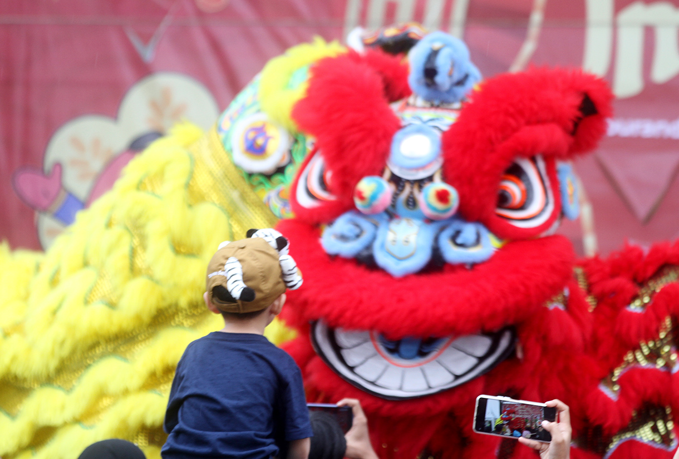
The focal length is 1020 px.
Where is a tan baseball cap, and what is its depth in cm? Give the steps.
Location: (252, 274)
Edge pixels: (206, 284), (280, 267)
Size in the image = sqrt((280 - 206)^2 + (284 - 267)^2) = 76 px
Real size: about 14.6 cm
Depth = focal length * real size / size in the image = 1020 * 14.6 / 76 = 195.9 cm
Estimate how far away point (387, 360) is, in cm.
232.4
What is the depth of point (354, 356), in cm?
234.1
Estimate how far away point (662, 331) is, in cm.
243.4
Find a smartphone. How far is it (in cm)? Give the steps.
Location: (512, 418)
Edge pixels: (474, 412), (552, 422)
Size in the image = sqrt((552 - 474)^2 + (422 - 412)^2) = 79 px
Real size: about 15.6 cm
Depth = focal length * real size / size in the image = 1020 * 15.6 / 79 = 201.4 cm
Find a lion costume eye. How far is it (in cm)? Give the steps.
Location: (525, 193)
Edge pixels: (522, 227), (529, 158)
Size in the image = sqrt((529 - 522)^2 + (227 - 158)^2) = 69 px
Real size: about 16.3 cm
Depth = focal length * real size / size in the image = 1020 * 16.3 / 69 = 241.0 cm
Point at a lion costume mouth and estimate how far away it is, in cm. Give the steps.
Location: (409, 359)
Edge pixels: (321, 357), (506, 357)
Size in the image = 506 - 321 = 185 px
Real size: about 42.1 cm
Depth = focal length * real size / size in the image = 1020 * 42.1 / 185 = 232.1 cm
